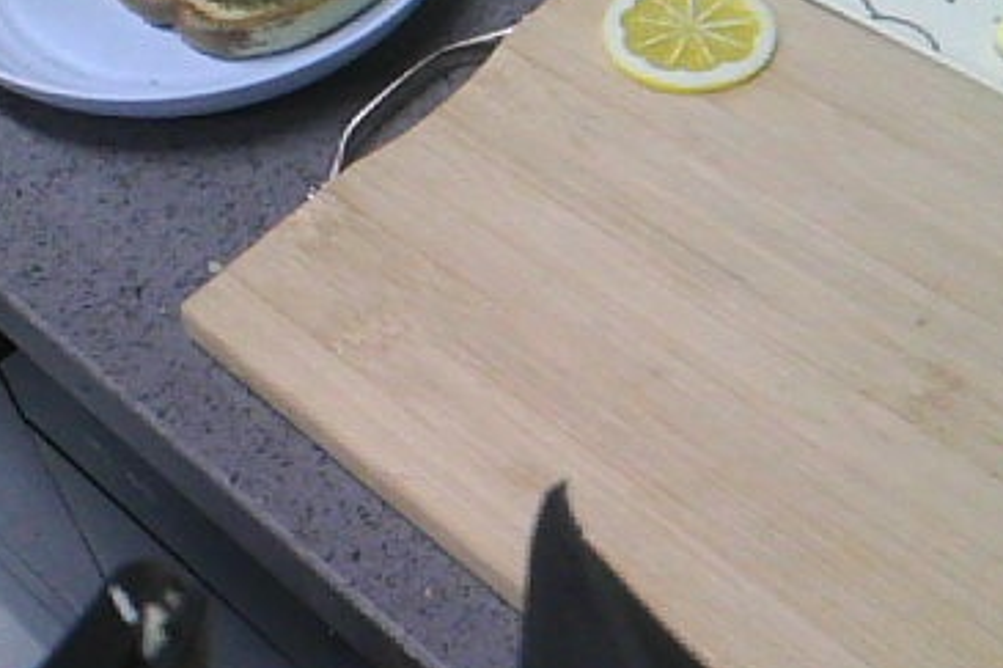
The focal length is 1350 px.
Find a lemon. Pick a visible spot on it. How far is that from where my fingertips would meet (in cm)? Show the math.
Where the fingertips would meet: pixel (364, 652), depth ≈ 11.7 cm
Lemon: pixel (682, 31), depth ≈ 46.6 cm
Ahead = object depth - fingertip depth = 46.6 - 11.7 = 34.9 cm
Right of the fingertips ≈ 11.9 cm
Down from the fingertips ≈ -11.8 cm
Distance = √(ahead² + right² + down²) = √(34.9² + 11.9² + (-11.8)²) = 38.7 cm
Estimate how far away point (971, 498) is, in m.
0.356
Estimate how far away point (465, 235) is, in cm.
42.5
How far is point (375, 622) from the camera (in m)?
0.368
